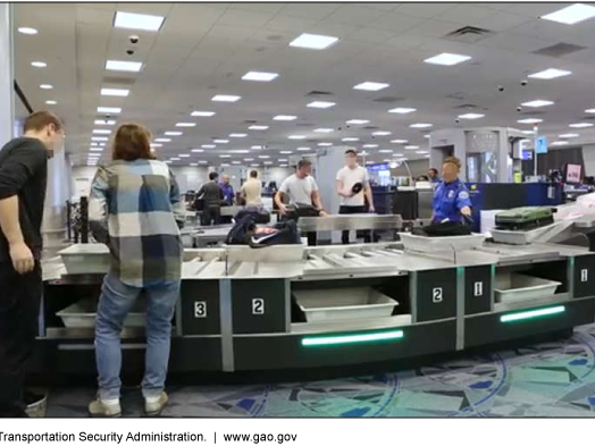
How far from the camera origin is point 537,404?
2.58 metres

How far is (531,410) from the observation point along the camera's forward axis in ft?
8.27

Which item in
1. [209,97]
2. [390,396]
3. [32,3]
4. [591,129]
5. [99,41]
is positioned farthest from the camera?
[591,129]

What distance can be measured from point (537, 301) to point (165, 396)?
2.21 metres

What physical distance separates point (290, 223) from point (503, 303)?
1.43m

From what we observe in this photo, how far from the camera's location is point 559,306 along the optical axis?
10.9 ft

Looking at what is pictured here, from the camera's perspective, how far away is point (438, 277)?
115 inches

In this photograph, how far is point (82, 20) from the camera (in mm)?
6416

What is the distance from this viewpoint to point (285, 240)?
337 cm

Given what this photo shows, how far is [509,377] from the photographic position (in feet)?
9.60

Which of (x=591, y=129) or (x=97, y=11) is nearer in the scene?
(x=97, y=11)

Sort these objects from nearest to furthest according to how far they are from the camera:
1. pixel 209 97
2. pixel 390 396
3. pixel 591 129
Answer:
1. pixel 390 396
2. pixel 209 97
3. pixel 591 129

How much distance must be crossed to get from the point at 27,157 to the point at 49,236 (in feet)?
10.7

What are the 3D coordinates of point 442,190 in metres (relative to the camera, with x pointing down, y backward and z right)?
(-0.27, -4.33, 1.17)

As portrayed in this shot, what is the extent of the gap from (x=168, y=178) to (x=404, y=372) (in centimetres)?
167

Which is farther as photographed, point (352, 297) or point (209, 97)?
point (209, 97)

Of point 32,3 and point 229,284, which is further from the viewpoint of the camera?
point 32,3

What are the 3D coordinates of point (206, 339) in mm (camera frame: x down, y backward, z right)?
(578, -2695, -450)

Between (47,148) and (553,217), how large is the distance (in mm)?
3770

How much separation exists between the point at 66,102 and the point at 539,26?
9616mm

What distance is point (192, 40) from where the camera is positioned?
7.27 metres

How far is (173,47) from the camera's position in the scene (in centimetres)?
762

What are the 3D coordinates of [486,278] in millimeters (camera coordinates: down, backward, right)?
(320, -3080, 1089)
